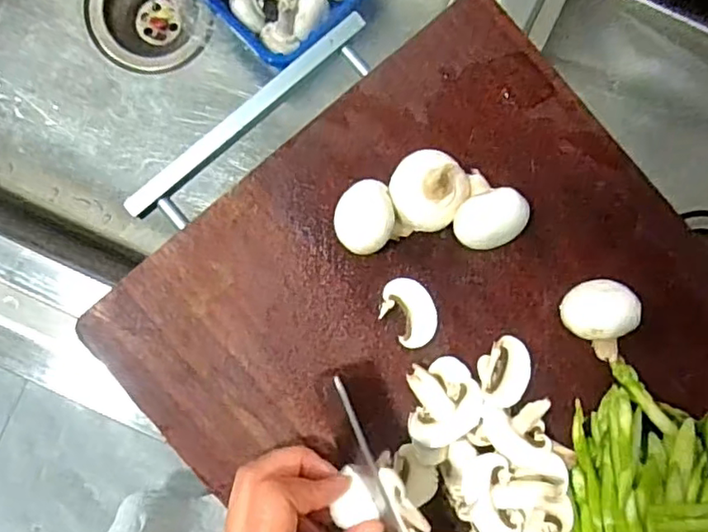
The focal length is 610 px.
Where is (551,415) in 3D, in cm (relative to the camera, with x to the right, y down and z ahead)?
(10.4, 7.9, 32.2)

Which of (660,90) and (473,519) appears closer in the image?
(473,519)

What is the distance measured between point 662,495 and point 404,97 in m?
0.235

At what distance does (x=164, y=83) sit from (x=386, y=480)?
0.409 meters

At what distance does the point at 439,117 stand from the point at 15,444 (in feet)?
3.361

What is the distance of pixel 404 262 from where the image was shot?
12.60 inches

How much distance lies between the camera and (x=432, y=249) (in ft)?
1.049

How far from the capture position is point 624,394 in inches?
12.25

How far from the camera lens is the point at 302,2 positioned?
49.9 centimetres

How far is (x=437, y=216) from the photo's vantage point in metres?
0.299

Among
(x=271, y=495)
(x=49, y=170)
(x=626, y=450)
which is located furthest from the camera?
(x=49, y=170)

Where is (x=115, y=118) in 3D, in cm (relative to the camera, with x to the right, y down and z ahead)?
(-20.8, -12.8, 53.1)

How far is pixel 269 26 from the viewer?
1.682 ft

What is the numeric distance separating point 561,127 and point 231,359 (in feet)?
0.693

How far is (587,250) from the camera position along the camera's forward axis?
32.3 cm

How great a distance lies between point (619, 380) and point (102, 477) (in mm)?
964

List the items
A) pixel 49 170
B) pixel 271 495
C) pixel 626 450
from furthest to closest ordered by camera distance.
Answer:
1. pixel 49 170
2. pixel 626 450
3. pixel 271 495

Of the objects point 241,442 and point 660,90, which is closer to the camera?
point 241,442

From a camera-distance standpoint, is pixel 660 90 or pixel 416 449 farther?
pixel 660 90

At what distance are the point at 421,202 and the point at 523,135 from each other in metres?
0.072

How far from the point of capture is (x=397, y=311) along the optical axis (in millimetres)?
318

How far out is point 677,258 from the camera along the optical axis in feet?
1.060

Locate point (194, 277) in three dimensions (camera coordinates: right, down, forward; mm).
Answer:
(-82, 6, 313)
